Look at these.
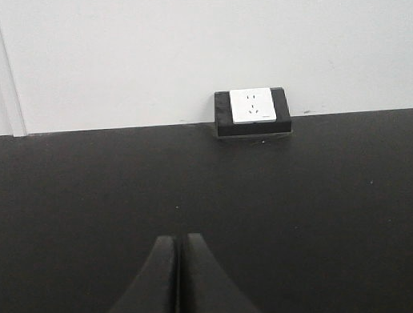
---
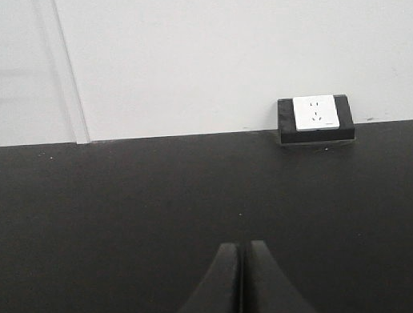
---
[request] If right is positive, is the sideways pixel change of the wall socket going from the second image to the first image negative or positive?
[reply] negative
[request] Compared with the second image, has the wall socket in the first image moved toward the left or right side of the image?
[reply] left
